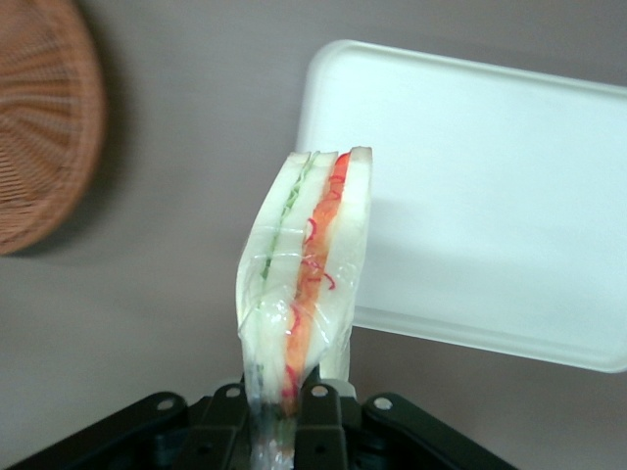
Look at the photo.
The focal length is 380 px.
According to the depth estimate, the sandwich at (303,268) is 0.136m from the camera.
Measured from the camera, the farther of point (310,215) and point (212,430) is point (310,215).
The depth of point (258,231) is 0.150m.
